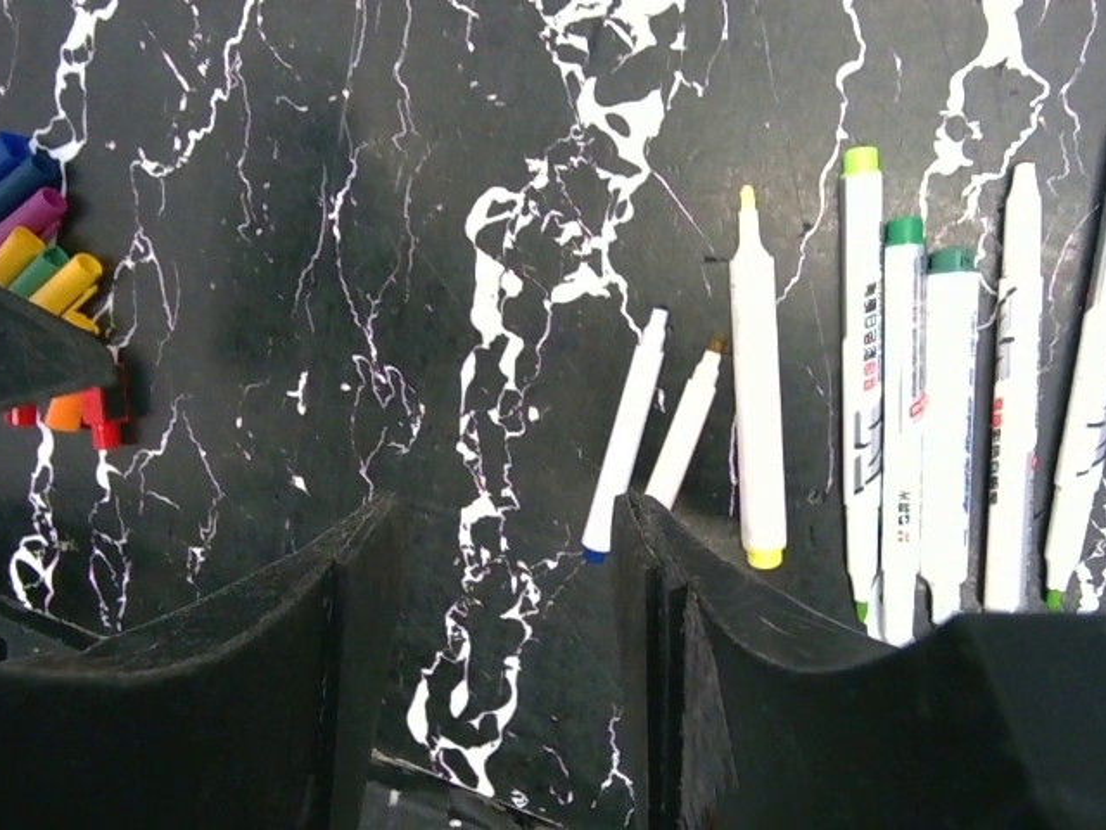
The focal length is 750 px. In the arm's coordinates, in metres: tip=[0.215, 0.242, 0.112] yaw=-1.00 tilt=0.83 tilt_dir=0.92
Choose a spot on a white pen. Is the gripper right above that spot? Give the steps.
White pen: at (636, 398)
Going straight down, the gripper lands at: (621, 444)
Error right in the picture ≈ 0.005 m
Error up in the picture ≈ 0.015 m
Picture right, in the arm's axes = (cos(yaw), sin(yaw)) = (cos(-1.00), sin(-1.00)) = (0.540, -0.841)
Picture up, in the arm's axes = (-sin(yaw), cos(yaw)) = (0.841, 0.540)
Move = error right · picture right + error up · picture up = 0.005 · (0.540, -0.841) + 0.015 · (0.841, 0.540) = (0.015, 0.004) m
Goal = tip + move = (0.215, 0.242) + (0.015, 0.004) = (0.230, 0.246) m
Length of the move = √(0.015² + 0.004²) = 0.016 m
Lined up (within 0.02 m)? 0.016 < 0.02, so yes
